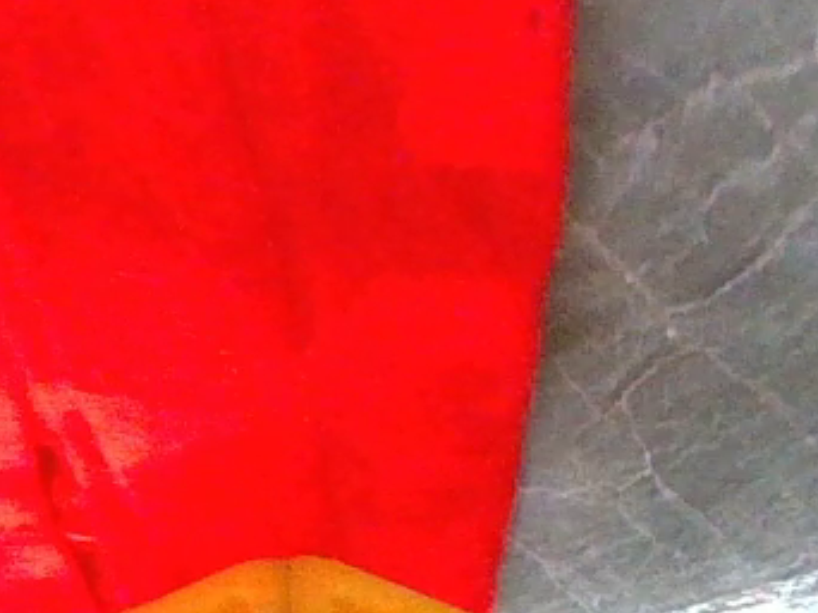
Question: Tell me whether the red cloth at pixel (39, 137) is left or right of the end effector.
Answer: Left.

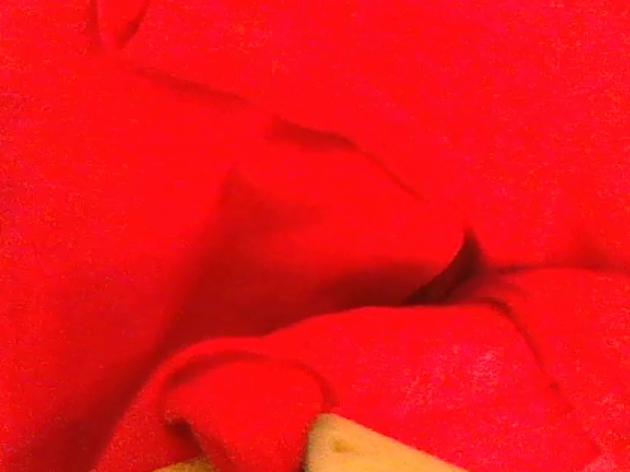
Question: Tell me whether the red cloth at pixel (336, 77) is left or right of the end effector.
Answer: Right.

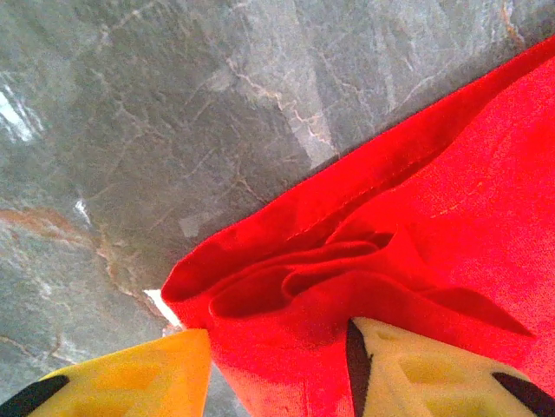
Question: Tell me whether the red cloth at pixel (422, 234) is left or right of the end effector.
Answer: Right.

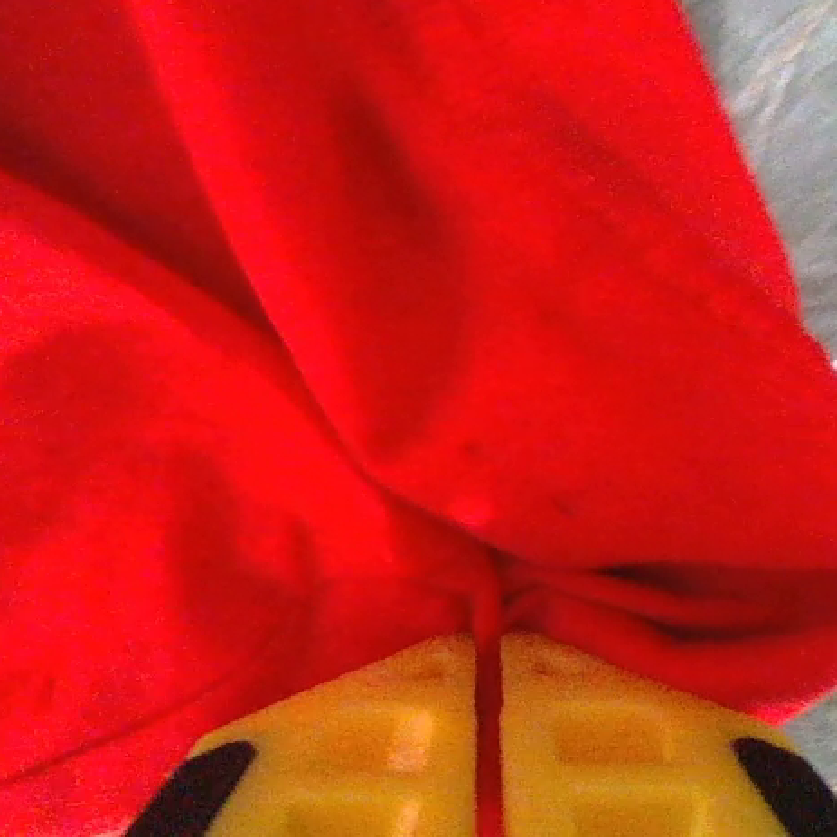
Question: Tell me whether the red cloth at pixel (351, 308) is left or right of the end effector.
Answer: Left.

